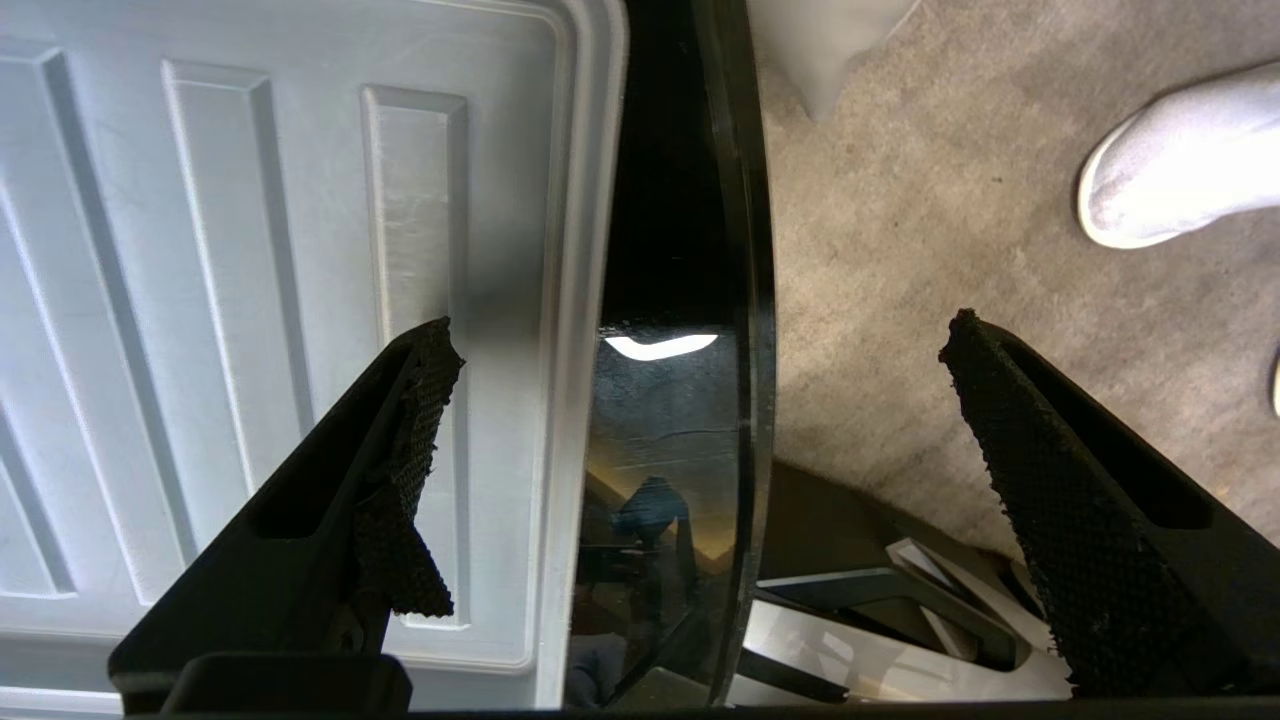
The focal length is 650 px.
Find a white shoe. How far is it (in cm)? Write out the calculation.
Pixel: (1180, 170)
Endpoints: (1165, 95), (1205, 226)
Size in pixels = sqrt((1205 - 1165)^2 + (226 - 95)^2) = 137 px
Real size ≈ 10.9 cm
Depth = focal length * real size / size in pixels = 650 * 10.9 / 137 = 51.7 cm
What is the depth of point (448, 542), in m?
0.150
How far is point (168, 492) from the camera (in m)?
0.142
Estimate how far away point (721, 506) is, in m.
0.156
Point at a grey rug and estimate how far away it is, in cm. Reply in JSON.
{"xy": [899, 249], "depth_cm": 55.2}
